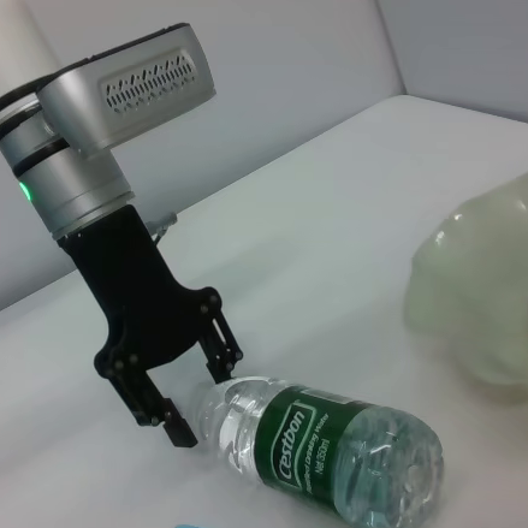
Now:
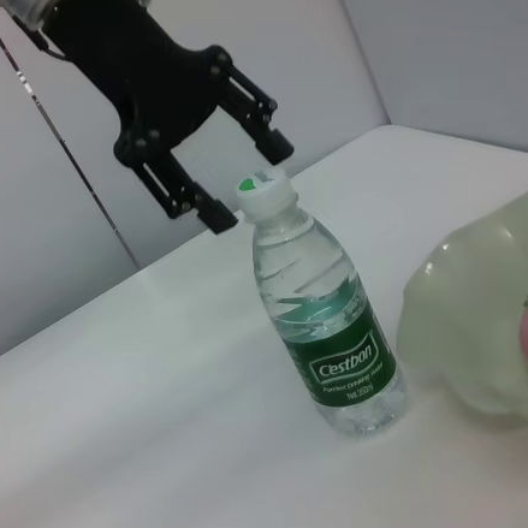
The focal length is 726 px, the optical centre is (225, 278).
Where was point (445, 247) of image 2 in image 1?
[457, 217]
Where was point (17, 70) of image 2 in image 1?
hidden
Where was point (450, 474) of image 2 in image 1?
[451, 445]
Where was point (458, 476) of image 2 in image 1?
[460, 448]
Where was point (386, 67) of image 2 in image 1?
[404, 34]
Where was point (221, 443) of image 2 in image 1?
hidden
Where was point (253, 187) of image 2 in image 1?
moved
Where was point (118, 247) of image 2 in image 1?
hidden
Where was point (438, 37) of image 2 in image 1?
[459, 4]
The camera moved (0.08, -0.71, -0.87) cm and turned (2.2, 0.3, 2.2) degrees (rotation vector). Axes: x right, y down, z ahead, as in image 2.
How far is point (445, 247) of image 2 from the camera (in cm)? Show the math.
In image 1: (457, 217)
Lens distortion: small
Without the rotation = (457, 217) rotated by (-2.2, -0.3, -2.2) degrees = (450, 236)
Shift in y = 236 − 247 = -11 px
Pixels from centre = 236 − 278 = -42 px
Depth = (focal length × move down − pixels from centre × move ahead) ÷ shift = (726 × (-0.71) − (-42) × (-0.87)) ÷ (-11) = (-515.46 − 36.54) ÷ (-11) = -552 ÷ (-11) = 50.2 cm
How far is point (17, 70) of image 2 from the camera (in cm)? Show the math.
In image 1: hidden, so can't triangulate
Estimated depth ≈ 76.7 cm
